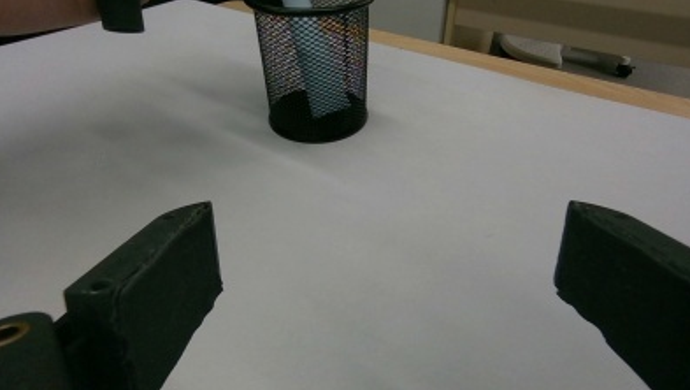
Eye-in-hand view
In this image, the depth of point (11, 376) is roughly 5 cm.
Comparing point (337, 376) and point (16, 292), the more distant object is point (16, 292).
From point (432, 383) to point (176, 248) it is 13 cm.
